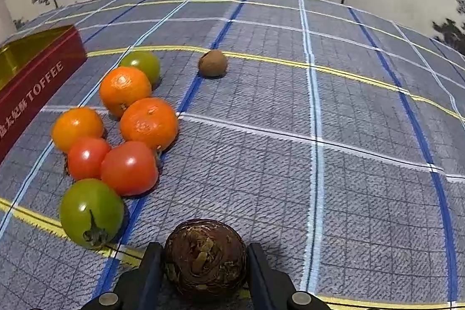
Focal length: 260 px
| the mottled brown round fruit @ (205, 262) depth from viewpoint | 10.0 centimetres |
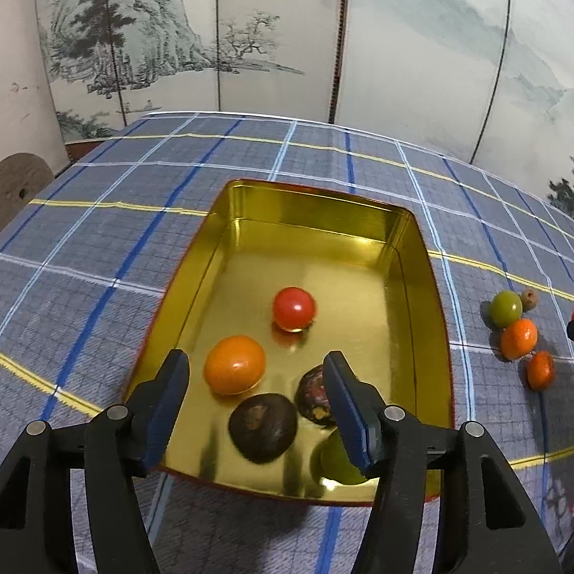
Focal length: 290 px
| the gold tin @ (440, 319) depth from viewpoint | 16.1 centimetres |
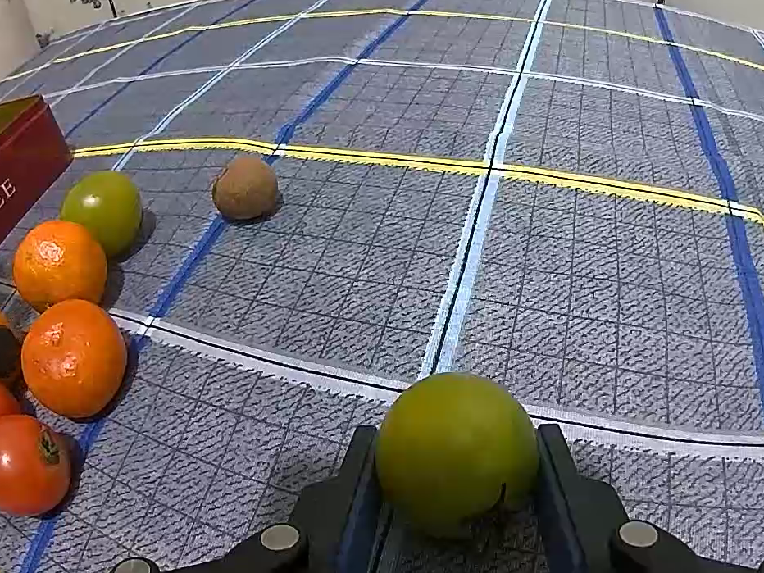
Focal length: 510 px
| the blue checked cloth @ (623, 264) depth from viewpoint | 17.1 centimetres |
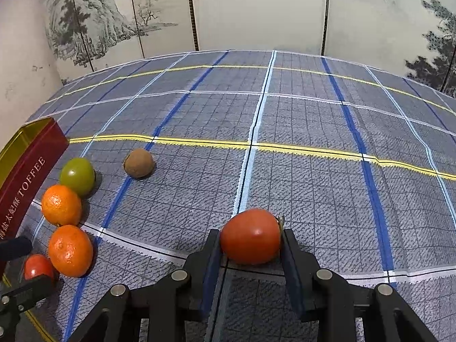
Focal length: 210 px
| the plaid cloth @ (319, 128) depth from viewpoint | 20.2 centimetres |
